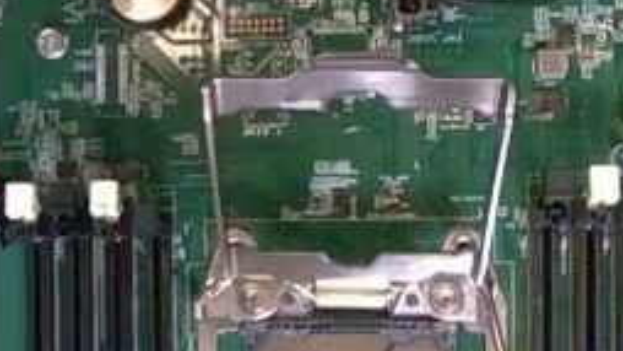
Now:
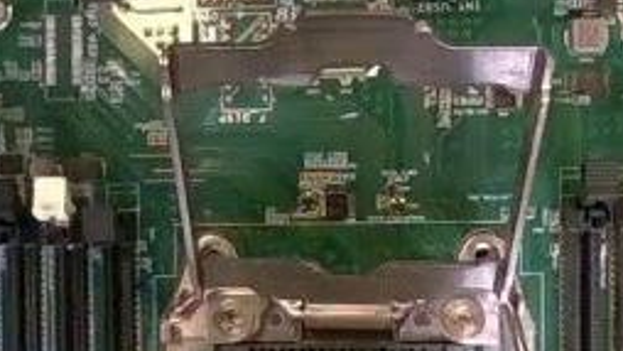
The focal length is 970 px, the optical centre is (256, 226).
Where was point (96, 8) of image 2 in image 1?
[140, 39]
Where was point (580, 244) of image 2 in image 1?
[543, 237]
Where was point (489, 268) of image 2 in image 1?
[467, 257]
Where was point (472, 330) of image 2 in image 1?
[453, 308]
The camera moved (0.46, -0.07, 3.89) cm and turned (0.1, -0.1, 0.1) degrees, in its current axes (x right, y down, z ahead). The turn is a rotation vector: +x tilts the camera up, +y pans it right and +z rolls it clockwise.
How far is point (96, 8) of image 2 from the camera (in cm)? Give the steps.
Match in image 1: (140, 39)
Lens distortion: small
Corrected for the turn = (140, 39) rotated by (-0.1, 0.1, -0.1) degrees = (141, 41)
Parallax in x = 141 - 96 = 45 px
Pixels from centre = 141 - 256 = -115 px
Depth = (focal length * move right - pixels from centre * move ahead) / parallax = (970 * 0.46 - (-115) * 3.89) / 45 = (446.2 - (-447.35)) / 45 = 893.55 / 45 = 19.9 cm
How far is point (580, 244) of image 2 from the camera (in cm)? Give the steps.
Match in image 1: (543, 237)
Lens distortion: small
Corrected for the turn = (543, 237) rotated by (-0.1, 0.1, -0.1) degrees = (545, 238)
Parallax in x = 545 - 580 = -35 px
Pixels from centre = 545 - 256 = 289 px
Depth = (focal length * move right - pixels from centre * move ahead) / parallax = (970 * 0.46 - 289 * 3.89) / (-35) = (446.2 - 1124.21) / (-35) = -678.01 / (-35) = 19.4 cm
